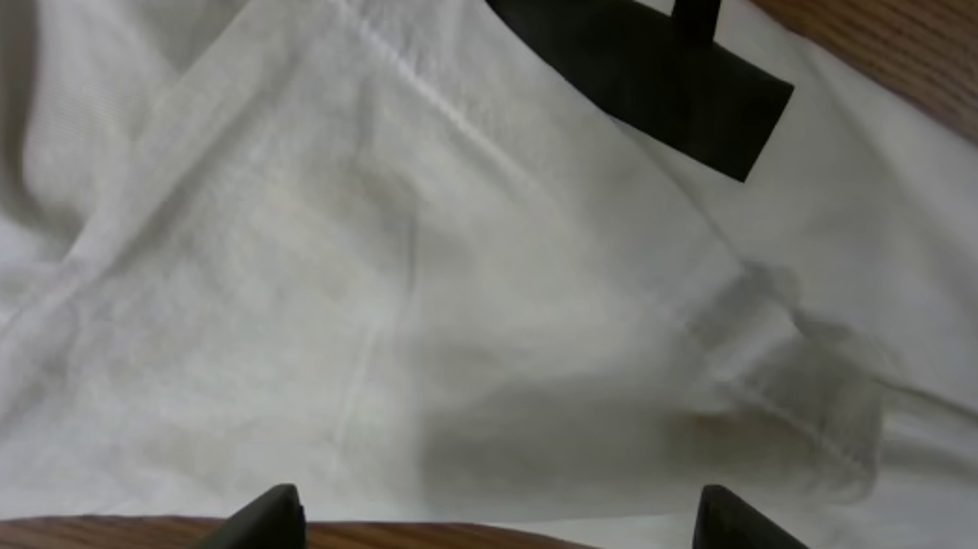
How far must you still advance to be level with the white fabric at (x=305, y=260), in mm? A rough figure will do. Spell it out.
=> seventy-five millimetres
